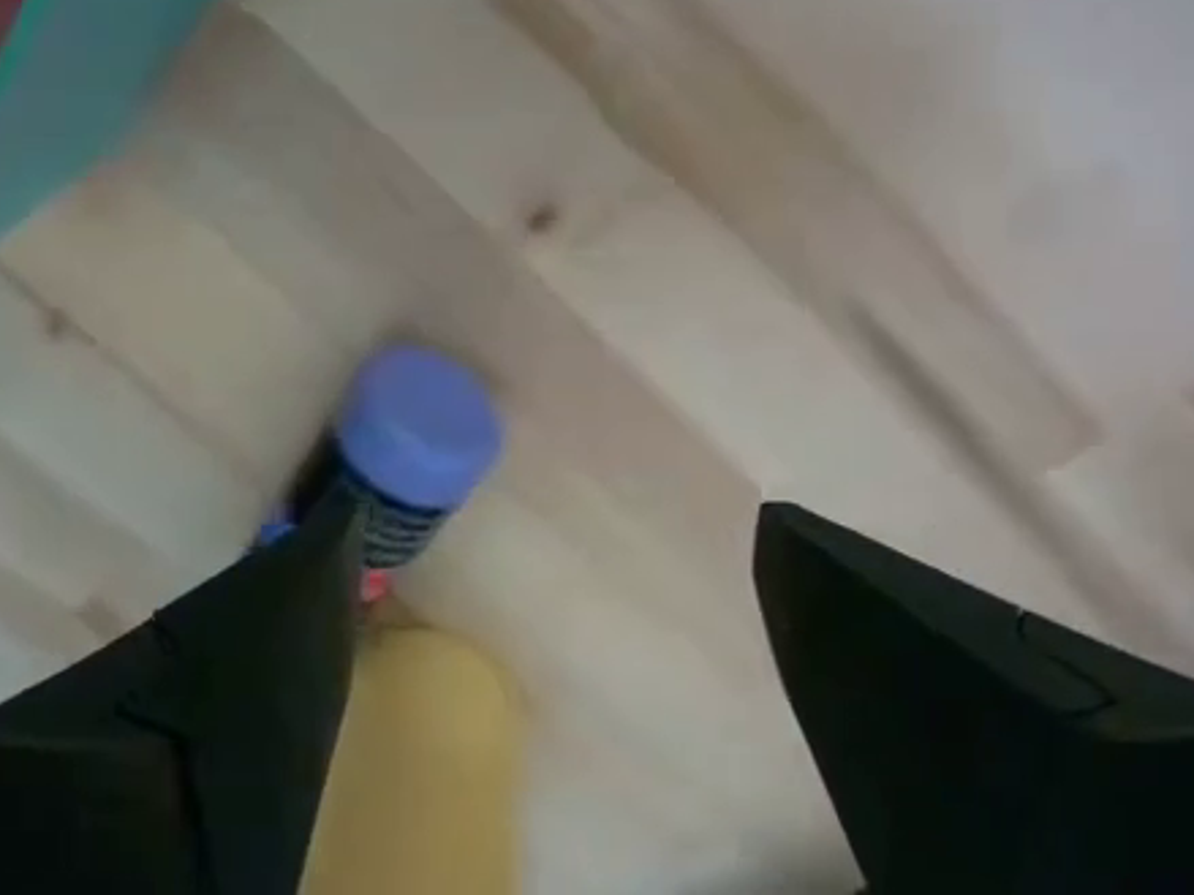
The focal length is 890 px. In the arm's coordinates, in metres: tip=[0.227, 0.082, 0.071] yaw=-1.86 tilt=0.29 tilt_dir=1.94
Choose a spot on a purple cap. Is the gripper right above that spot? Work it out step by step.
Purple cap: at (420, 433)
Where the gripper would land: (641, 290)
Offset right in the image ≈ -0.040 m
Offset up in the image ≈ -0.026 m
Image right, in the arm's axes = (cos(yaw), sin(yaw)) = (cos(-1.86), sin(-1.86)) = (-0.285, -0.958)
Image up, in the arm's axes = (-sin(yaw), cos(yaw)) = (0.958, -0.285)
Move = offset right * image right + offset up * image up = -0.040 * (-0.285, -0.958) + (-0.026) * (0.958, -0.285) = (-0.014, 0.046) m
Target = tip + move = (0.227, 0.082) + (-0.014, 0.046) = (0.213, 0.128) m
Length of the move = sqrt((-0.014)^2 + 0.046^2) = 0.048 m
Lined up (within 0.02 m)? 0.048 >= 0.02, so no
